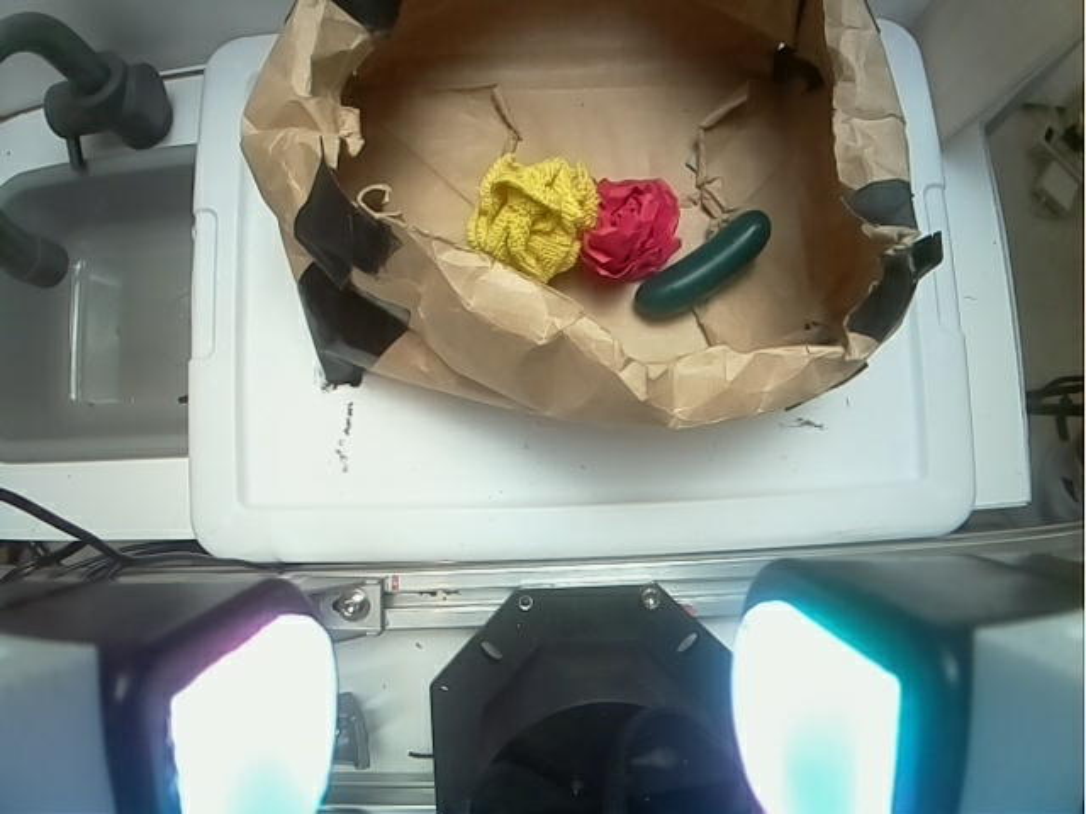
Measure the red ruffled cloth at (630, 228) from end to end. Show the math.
Real size ≈ 4.8 cm
Edges: (629, 179), (632, 281)
Apparent size = √((632 - 629)² + (281 - 179)²) = 102 px
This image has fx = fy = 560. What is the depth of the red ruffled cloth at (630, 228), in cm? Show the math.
Depth = focal length × real size / apparent size = 560 × 4.8 / 102 = 26.4 cm
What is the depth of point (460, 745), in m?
0.260
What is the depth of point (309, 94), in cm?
21.2
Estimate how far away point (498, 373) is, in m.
0.203
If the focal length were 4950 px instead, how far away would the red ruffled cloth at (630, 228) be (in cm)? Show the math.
Depth = focal length × real size / apparent size = 4950 × 4.8 / 102 = 232.9 cm
